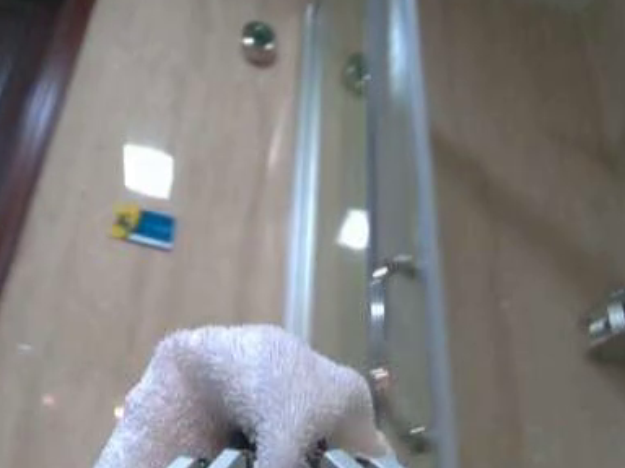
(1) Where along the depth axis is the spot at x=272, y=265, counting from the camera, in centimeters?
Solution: Roughly 105.1 cm.
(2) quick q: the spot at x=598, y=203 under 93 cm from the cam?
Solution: no
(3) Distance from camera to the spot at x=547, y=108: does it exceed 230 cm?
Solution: no
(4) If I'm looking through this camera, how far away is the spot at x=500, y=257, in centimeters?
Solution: About 123.9 cm.
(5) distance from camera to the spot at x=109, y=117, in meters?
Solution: It's about 1.097 m away.
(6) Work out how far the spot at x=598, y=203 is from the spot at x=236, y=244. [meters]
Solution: It comes to 0.924 m.
